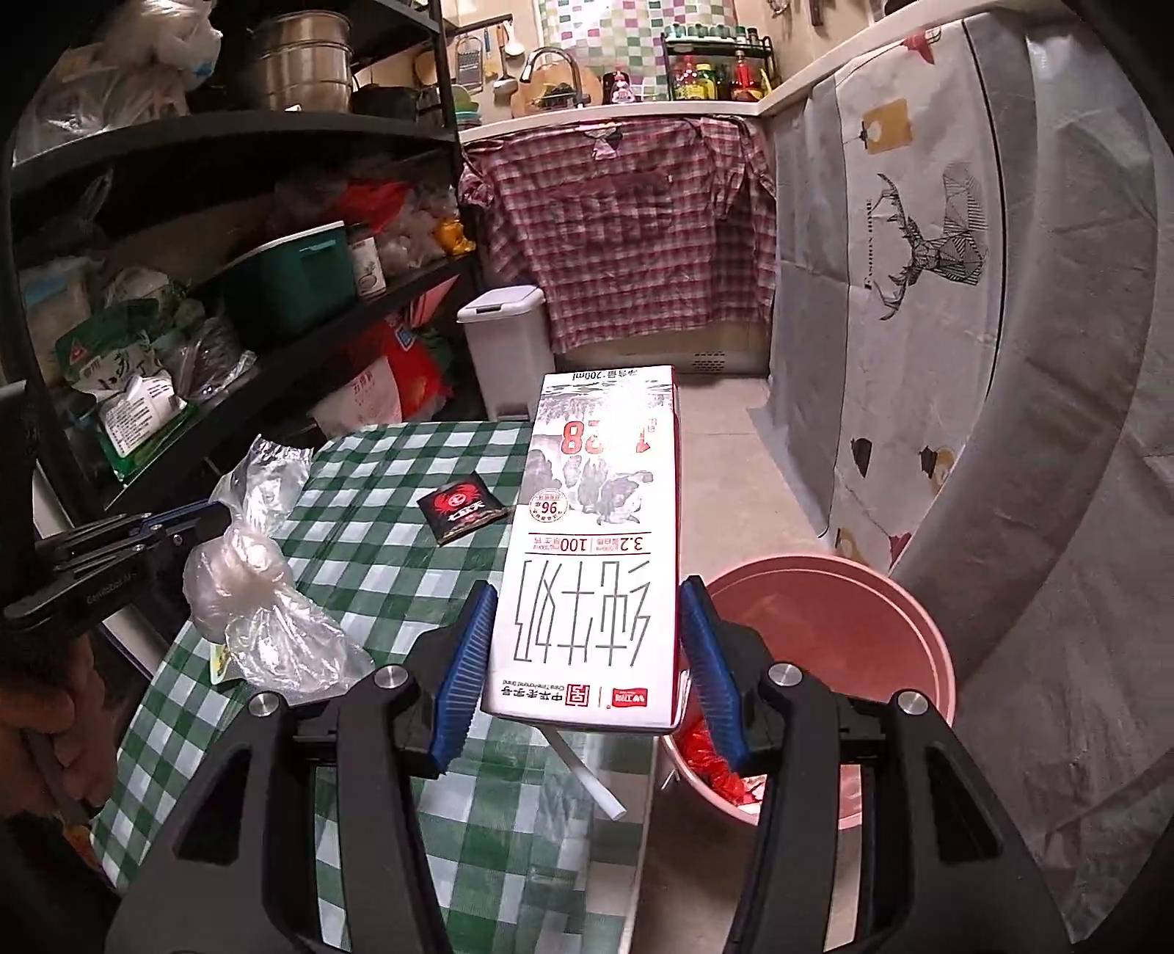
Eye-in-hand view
How wide does the red-and-white milk carton @ x=594, y=557 measure? Reply in plain English. For the red-and-white milk carton @ x=594, y=557, the width is 4.6 cm.
which is deeper the red-and-white milk carton @ x=594, y=557 or the black sachet @ x=464, y=505
Reply in plain English. Checking the red-and-white milk carton @ x=594, y=557 against the black sachet @ x=464, y=505, the farther from the camera turns out to be the black sachet.
how far is it the black sachet @ x=464, y=505 to the red-and-white milk carton @ x=594, y=557
Reply in plain English. Straight-line distance, the black sachet @ x=464, y=505 to the red-and-white milk carton @ x=594, y=557: 33.7 cm.
Depth estimate for the pink plastic basin @ x=866, y=624, please. Reply in plain English. The pink plastic basin @ x=866, y=624 lies at roughly 35.0 cm from the camera.
